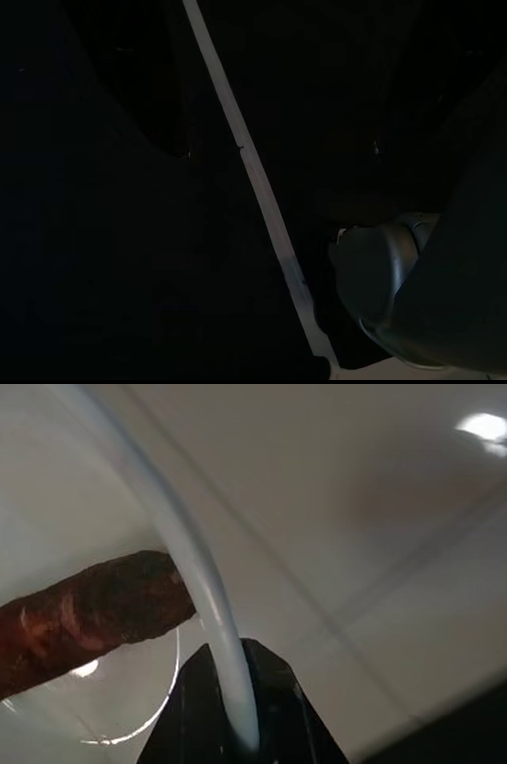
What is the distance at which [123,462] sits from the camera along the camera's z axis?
0.07 m

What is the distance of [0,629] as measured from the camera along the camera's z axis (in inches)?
4.68

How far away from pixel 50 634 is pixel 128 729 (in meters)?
0.04

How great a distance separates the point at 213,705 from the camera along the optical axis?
0.245 feet

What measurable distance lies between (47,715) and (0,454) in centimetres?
7.7

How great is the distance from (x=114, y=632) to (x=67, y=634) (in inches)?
0.48

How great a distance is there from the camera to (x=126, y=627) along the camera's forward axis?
106mm

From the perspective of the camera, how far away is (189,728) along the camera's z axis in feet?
0.23

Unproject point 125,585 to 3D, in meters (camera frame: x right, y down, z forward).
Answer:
(-0.025, 0.002, 0.104)

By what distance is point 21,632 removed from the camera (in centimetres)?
11.6

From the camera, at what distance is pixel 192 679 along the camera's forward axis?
78 mm

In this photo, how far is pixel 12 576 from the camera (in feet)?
0.44

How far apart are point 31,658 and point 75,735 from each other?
0.04 meters

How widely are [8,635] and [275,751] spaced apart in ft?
0.25

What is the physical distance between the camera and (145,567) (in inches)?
4.09

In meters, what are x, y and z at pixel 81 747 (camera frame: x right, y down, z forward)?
(-0.050, 0.051, 0.148)

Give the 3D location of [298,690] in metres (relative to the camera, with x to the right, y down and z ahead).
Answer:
(0.006, 0.017, 0.077)
